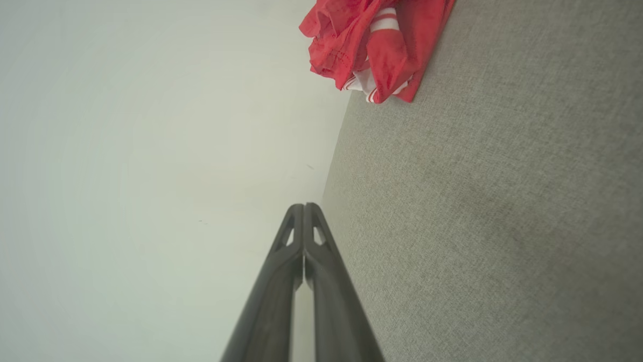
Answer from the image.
Query: The spot at pixel (224,82) closer than the spot at pixel (515,91)?
Result: no
Query: what depth is the spot at pixel (554,289) at
[cm] Roughly is fine. Leave out the unit.
Result: 11
Query: I'd like the distance from the camera to the spot at pixel (93,131). [cm] Roughly is fine. Leave out the unit.
Result: 51
Query: What's the camera's distance to the spot at pixel (116,198) (cm)? Roughly is fine. Leave out the unit.
Result: 56
